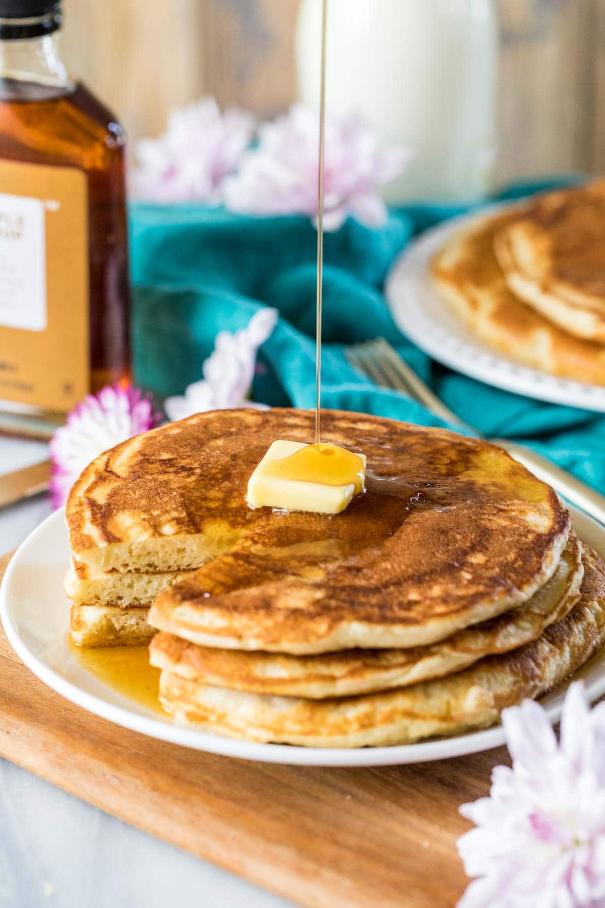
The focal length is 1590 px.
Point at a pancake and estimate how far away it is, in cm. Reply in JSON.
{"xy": [321, 566], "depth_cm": 40.9}
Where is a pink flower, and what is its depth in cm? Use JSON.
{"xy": [298, 167], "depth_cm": 71.5}
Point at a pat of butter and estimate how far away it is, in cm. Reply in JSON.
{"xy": [301, 487], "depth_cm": 43.0}
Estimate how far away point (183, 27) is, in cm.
99.0
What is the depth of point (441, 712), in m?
0.389
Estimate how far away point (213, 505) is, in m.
0.441
